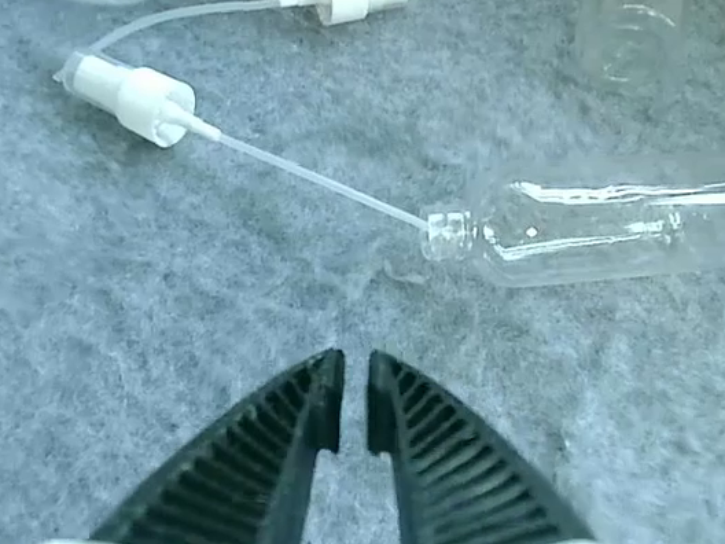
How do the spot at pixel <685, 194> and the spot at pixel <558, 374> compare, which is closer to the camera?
the spot at pixel <558, 374>
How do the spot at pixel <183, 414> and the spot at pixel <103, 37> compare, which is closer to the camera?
the spot at pixel <183, 414>
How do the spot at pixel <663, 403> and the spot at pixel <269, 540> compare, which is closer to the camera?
the spot at pixel <269, 540>
